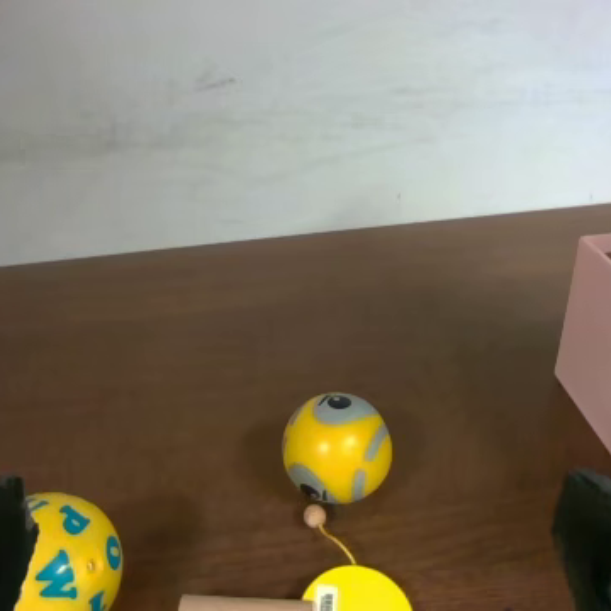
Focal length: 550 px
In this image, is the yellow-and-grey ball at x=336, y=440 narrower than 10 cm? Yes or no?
yes
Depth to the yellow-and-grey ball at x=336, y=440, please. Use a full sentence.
The depth of the yellow-and-grey ball at x=336, y=440 is 26.7 cm.
